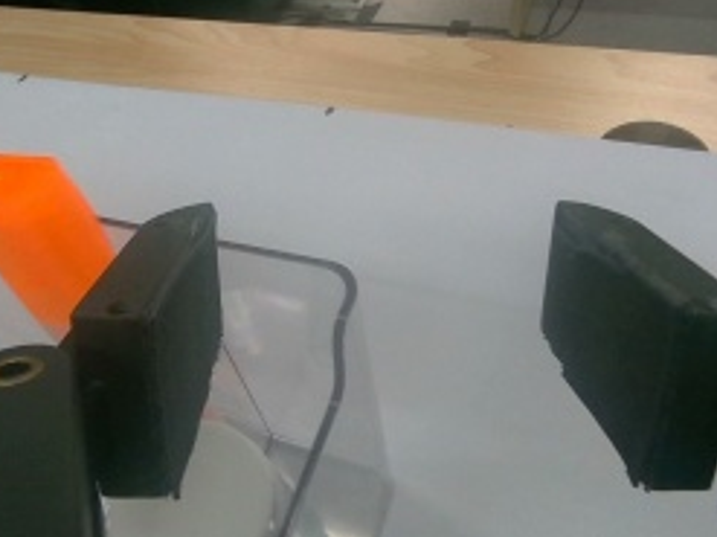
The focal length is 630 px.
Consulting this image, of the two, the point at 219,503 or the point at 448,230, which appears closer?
the point at 219,503

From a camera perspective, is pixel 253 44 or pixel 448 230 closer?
pixel 448 230

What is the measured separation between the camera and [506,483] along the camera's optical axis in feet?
0.634

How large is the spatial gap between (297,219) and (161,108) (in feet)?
0.388

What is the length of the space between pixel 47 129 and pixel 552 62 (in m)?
0.279

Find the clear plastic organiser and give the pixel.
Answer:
(343, 343)

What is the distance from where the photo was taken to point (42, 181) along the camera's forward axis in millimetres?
116

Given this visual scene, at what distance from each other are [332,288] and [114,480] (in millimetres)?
57

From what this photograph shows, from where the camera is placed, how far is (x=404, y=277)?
24.5cm

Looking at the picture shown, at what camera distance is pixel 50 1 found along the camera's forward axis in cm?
131.3

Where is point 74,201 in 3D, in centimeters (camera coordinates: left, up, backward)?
(5.6, 1.3, -12.3)

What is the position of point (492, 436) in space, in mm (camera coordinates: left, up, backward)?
(-42, -53, -203)

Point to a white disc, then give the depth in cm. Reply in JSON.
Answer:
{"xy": [204, 503], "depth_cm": 11.0}

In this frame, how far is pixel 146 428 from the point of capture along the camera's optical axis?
7.4 centimetres

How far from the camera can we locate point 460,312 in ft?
0.764

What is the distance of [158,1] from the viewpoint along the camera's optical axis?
1321mm

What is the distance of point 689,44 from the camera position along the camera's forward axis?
1418 mm

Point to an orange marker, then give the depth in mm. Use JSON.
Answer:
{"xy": [21, 230], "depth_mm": 115}

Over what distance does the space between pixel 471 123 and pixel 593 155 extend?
5.6 cm
